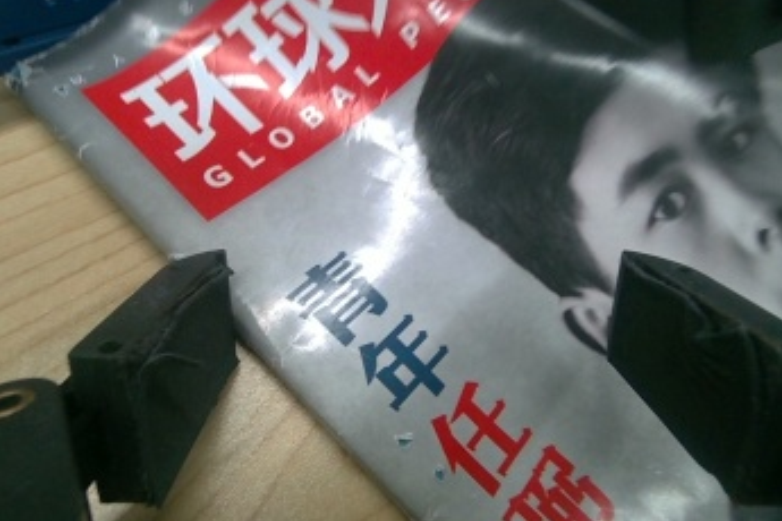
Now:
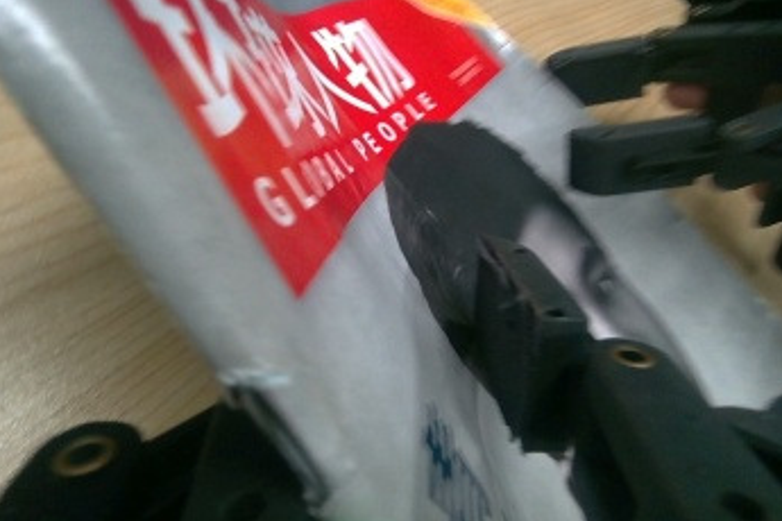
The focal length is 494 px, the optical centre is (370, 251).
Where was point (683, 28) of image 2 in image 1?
out of view
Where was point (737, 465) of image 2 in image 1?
on the gripper
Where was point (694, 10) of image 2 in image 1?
out of view
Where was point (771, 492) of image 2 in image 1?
on the gripper
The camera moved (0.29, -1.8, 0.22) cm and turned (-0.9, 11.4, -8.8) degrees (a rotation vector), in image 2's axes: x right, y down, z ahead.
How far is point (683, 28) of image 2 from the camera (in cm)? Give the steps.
Same point in image 1: out of view, so can't triangulate
Depth by eye ≈ 19.0 cm
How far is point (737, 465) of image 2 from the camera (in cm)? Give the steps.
Same point in image 1: it moves with the camera, so can't triangulate
Depth by eye ≈ 5.0 cm
